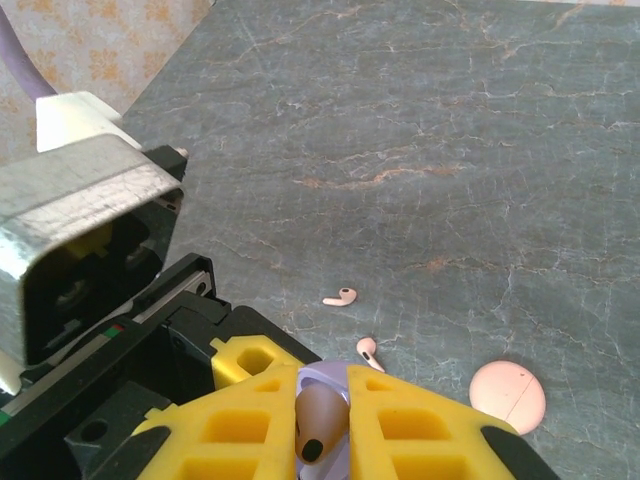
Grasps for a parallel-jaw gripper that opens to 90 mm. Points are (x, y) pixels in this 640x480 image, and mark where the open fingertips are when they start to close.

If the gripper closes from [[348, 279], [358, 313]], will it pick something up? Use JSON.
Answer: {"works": true}

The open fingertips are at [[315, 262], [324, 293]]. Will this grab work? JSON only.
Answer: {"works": false, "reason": "misses"}

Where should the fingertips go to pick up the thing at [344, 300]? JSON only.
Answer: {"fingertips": [[342, 284], [353, 312]]}

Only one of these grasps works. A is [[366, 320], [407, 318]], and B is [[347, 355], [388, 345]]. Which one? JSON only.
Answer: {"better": "B", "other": "misses"}

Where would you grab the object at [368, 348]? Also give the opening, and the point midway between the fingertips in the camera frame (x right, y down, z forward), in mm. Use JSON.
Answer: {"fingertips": [[347, 351], [387, 350]], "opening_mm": 35, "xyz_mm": [37, 98, 334]}

